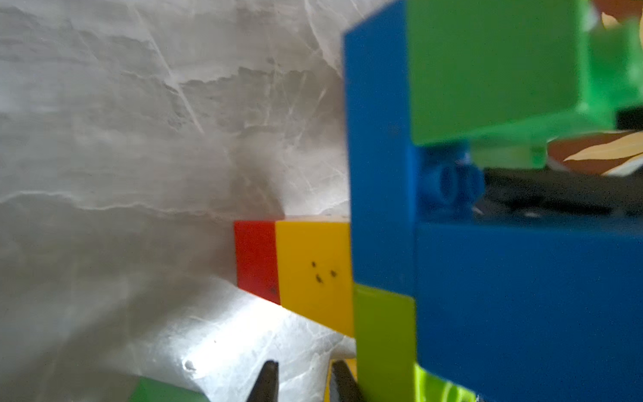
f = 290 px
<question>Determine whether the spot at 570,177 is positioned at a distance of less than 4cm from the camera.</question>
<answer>No.</answer>
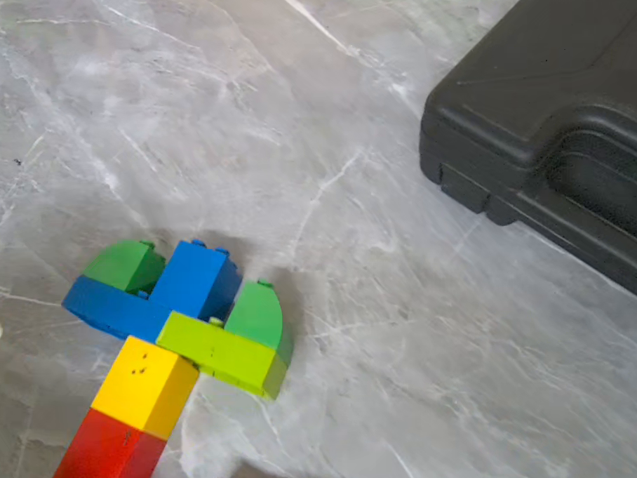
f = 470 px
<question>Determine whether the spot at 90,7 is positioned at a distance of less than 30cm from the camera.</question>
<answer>No.</answer>
